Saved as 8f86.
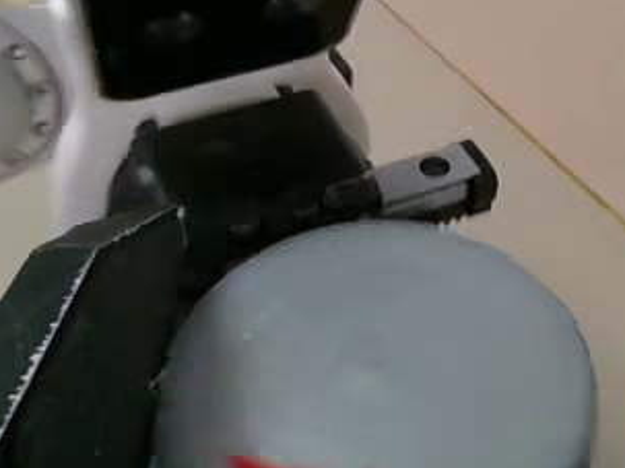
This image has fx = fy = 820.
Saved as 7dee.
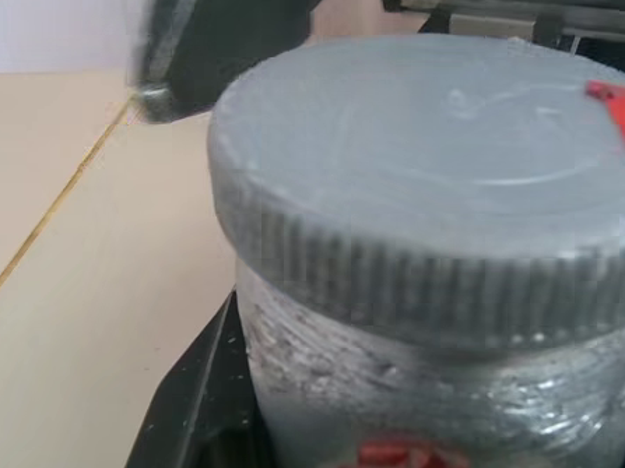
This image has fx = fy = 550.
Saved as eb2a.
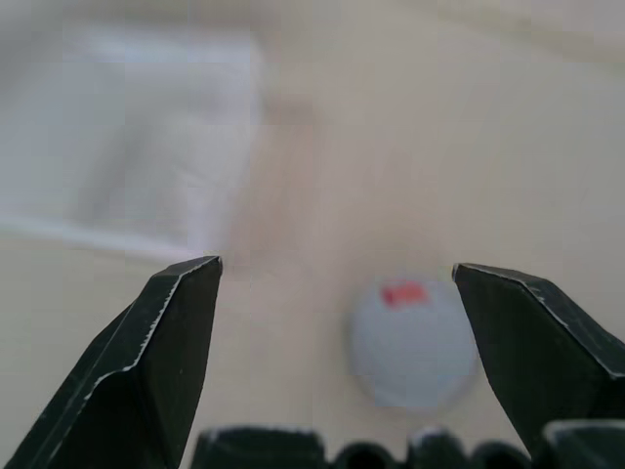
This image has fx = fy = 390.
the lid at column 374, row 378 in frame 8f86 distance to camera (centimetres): 8.7
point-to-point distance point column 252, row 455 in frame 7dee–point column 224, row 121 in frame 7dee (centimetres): 3.7
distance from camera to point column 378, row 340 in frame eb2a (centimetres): 16.3
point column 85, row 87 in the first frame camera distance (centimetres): 12.9
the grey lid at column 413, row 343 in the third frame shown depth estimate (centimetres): 16.2
